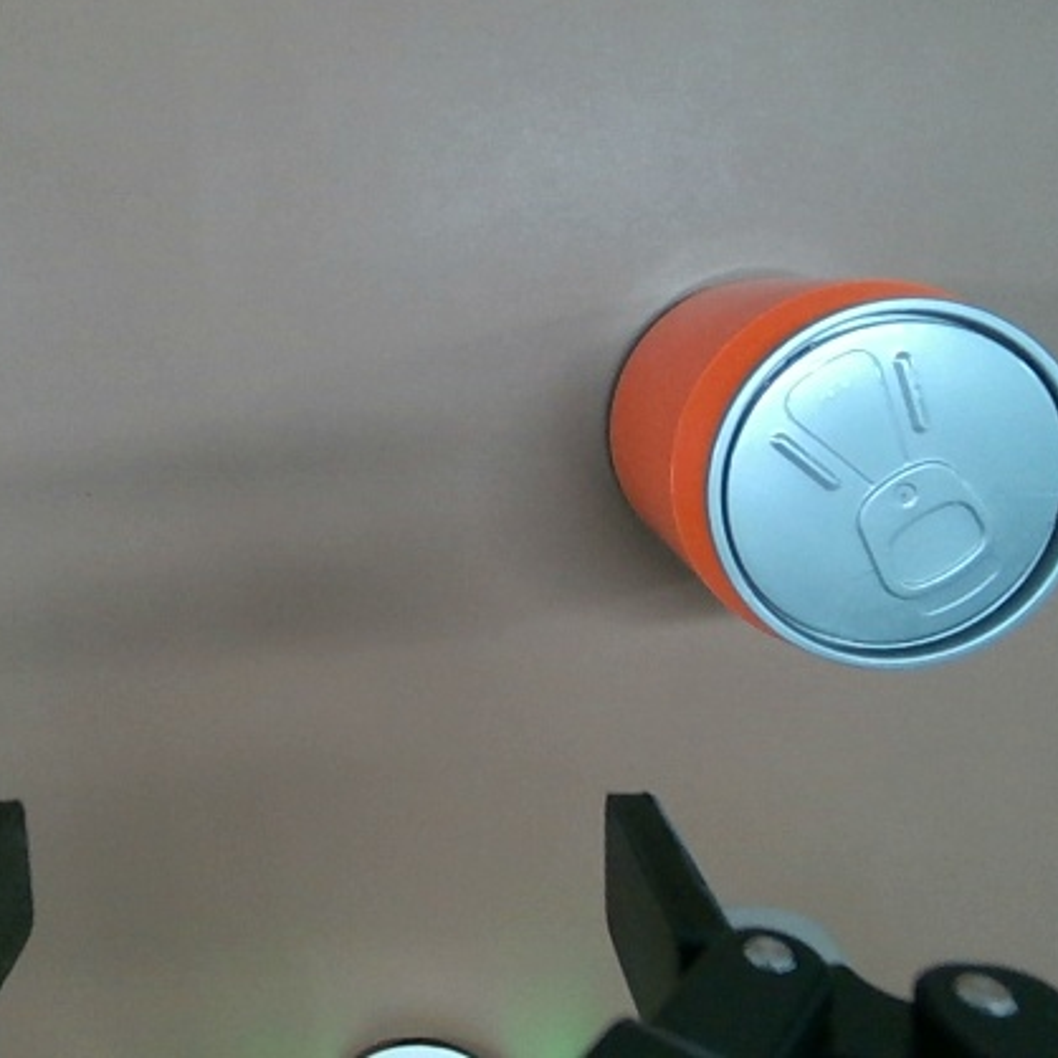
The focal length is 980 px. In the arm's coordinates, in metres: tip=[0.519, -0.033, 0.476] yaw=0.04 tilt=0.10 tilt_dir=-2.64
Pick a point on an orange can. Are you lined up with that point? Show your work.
Orange can: at (846, 466)
Where the gripper would land: (422, 429)
Offset right in the image ≈ 0.195 m
Offset up in the image ≈ 0.008 m (measured parallel to the ground, though from here the point appears below the landing spot)
Image right, in the arm's axes = (cos(yaw), sin(yaw)) = (cos(0.04), sin(0.04)) = (0.999, 0.040)
Image up, in the arm's axes = (-sin(yaw), cos(yaw)) = (-0.040, 0.999)
Move = offset right × image right + offset up × image up = 0.195 × (0.999, 0.040) + 0.008 × (-0.040, 0.999) = (0.194, 0.016) m
Goal = tip + move = (0.519, -0.033) + (0.194, 0.016) = (0.713, -0.017) m
Distance to move = √(0.194² + 0.016²) = 0.195 m
Lined up (within 0.02 m)? 0.195 ≥ 0.02, so no
